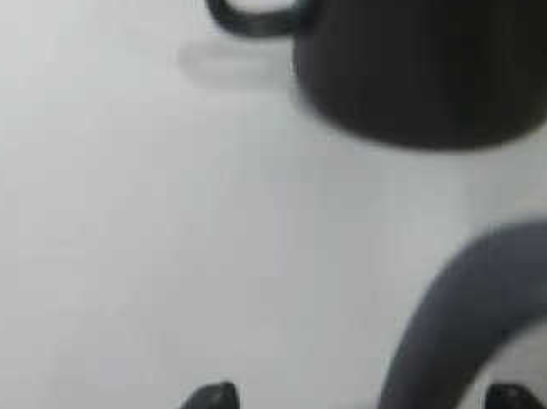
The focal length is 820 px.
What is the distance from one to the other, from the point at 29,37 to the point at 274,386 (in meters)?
0.19

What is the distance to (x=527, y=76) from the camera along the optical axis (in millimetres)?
237

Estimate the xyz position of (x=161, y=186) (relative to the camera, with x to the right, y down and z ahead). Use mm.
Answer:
(-30, -5, 230)

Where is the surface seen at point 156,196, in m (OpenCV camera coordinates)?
(-0.031, -0.002, 0.226)

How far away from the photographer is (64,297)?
19.4 centimetres

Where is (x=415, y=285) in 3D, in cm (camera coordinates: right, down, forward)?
(3.4, 1.9, 19.4)

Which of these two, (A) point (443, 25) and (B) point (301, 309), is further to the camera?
(A) point (443, 25)

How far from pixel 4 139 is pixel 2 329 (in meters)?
0.08

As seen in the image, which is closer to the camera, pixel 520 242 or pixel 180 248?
pixel 520 242

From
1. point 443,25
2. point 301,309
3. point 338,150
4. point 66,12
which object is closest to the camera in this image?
point 301,309

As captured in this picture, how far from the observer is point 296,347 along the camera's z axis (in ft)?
0.58

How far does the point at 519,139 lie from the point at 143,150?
113 mm

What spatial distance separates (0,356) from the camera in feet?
0.59

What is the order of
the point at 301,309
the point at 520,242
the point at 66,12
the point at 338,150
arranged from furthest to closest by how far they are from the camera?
1. the point at 66,12
2. the point at 338,150
3. the point at 301,309
4. the point at 520,242

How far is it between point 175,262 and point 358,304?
4.6 centimetres

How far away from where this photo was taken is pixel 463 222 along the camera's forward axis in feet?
0.70

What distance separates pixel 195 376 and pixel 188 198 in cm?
6.5

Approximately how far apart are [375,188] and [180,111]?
2.87 inches

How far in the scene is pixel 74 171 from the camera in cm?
23.7

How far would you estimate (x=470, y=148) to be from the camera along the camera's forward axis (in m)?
0.24

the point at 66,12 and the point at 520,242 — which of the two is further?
the point at 66,12

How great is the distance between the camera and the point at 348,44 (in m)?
0.24

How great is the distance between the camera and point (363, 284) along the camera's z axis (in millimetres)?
194
